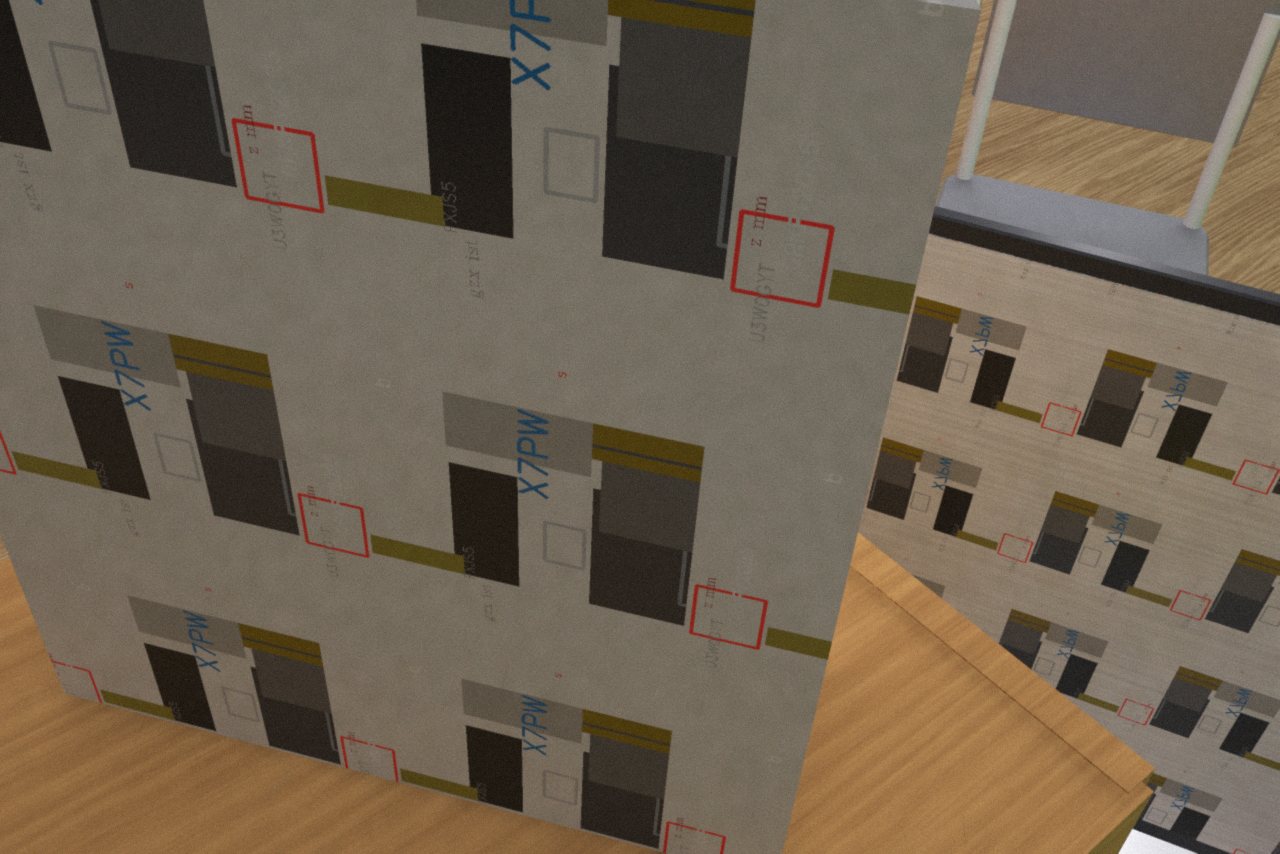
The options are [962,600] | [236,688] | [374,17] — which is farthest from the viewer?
[962,600]

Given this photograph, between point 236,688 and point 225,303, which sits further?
point 236,688

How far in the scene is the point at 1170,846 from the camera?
2.610ft

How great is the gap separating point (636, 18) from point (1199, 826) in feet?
2.037

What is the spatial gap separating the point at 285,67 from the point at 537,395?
64mm

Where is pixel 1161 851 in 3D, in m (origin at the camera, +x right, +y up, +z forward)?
(0.330, -0.269, 0.792)

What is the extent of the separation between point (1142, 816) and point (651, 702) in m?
0.507

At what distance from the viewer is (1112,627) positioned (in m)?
0.592

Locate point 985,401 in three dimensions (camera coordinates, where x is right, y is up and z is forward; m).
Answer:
(0.151, 0.011, 0.546)

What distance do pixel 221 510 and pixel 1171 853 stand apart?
28.79 inches

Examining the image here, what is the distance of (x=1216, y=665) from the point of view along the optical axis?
58.0 centimetres

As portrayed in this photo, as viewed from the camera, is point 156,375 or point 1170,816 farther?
point 1170,816

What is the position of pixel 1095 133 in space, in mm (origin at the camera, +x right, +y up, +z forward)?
(1209, 779, 3322)

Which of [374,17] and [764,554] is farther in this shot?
[764,554]

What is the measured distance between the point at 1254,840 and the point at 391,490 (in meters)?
0.575

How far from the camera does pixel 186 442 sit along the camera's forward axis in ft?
0.782

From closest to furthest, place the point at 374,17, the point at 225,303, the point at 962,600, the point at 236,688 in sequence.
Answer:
1. the point at 374,17
2. the point at 225,303
3. the point at 236,688
4. the point at 962,600

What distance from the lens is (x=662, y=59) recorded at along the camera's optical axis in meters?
0.165

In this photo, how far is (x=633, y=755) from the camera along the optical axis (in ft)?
0.871

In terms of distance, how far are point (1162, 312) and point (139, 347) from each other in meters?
0.395

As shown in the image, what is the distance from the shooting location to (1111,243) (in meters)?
2.025

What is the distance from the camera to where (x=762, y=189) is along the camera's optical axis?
0.568ft

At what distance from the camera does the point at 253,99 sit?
0.185m
